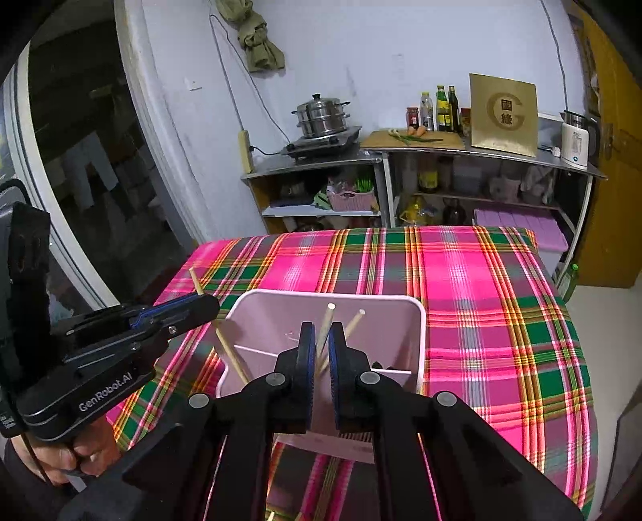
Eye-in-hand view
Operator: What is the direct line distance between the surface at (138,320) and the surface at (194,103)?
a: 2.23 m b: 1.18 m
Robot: b
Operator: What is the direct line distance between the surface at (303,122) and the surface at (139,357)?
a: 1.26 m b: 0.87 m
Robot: a
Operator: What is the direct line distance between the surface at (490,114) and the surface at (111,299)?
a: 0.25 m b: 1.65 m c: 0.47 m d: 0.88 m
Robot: b
